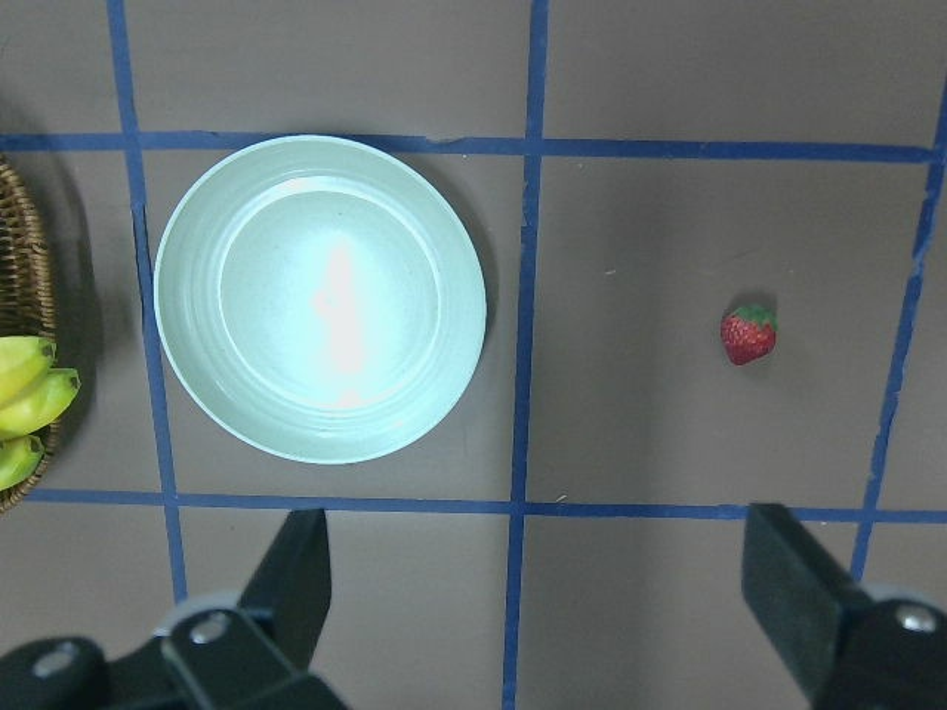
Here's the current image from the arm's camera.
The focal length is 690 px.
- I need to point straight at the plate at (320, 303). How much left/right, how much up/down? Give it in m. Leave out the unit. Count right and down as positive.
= -0.120, -0.012
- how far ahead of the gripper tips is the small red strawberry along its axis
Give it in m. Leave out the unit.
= 0.262
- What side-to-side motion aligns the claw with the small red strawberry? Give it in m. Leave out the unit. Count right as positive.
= 0.139
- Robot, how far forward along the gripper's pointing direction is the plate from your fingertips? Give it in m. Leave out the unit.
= 0.276
